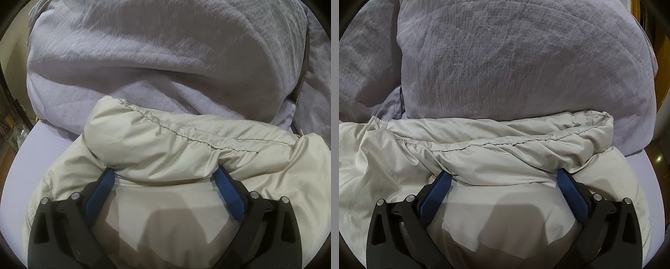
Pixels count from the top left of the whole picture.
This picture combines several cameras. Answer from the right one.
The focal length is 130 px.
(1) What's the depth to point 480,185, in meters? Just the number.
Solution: 0.111
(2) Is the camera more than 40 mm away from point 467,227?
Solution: Yes.
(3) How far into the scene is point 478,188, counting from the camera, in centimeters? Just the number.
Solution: 10.9
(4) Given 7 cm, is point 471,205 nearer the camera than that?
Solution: No.
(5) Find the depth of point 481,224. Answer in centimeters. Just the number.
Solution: 8.0
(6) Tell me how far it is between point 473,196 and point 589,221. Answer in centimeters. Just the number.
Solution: 9.3
